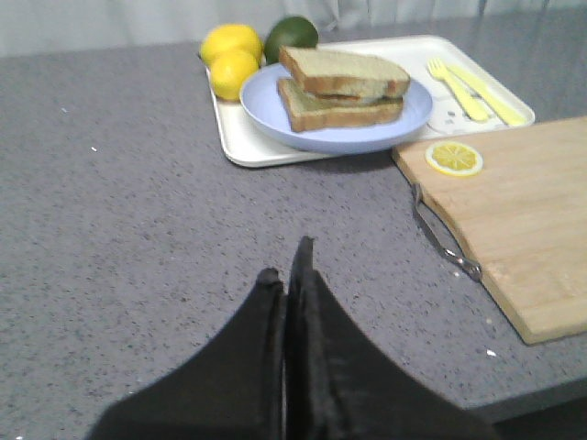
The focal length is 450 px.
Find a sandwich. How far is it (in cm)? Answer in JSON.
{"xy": [335, 89], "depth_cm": 48.7}
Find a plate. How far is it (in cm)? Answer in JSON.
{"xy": [260, 96], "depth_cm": 56.3}
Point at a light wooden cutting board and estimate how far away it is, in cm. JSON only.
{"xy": [515, 215], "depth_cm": 41.0}
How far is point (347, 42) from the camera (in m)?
0.75
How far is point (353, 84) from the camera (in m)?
0.49
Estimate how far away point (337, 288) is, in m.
0.37
